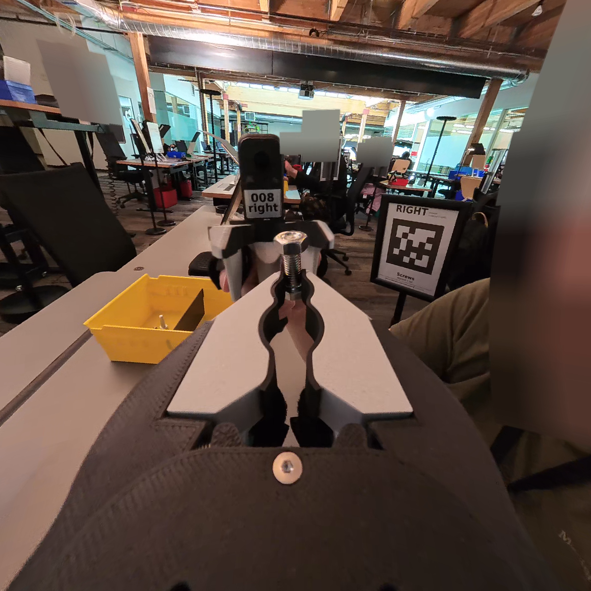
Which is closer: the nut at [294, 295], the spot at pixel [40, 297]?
the nut at [294, 295]
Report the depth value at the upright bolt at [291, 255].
129 mm
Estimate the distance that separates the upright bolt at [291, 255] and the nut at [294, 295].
22 mm
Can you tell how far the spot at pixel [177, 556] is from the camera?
40 mm
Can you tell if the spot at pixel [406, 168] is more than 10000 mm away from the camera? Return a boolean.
false
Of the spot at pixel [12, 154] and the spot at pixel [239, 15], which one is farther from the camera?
the spot at pixel [239, 15]
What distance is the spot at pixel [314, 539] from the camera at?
41 mm
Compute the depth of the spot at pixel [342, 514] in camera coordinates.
44 mm
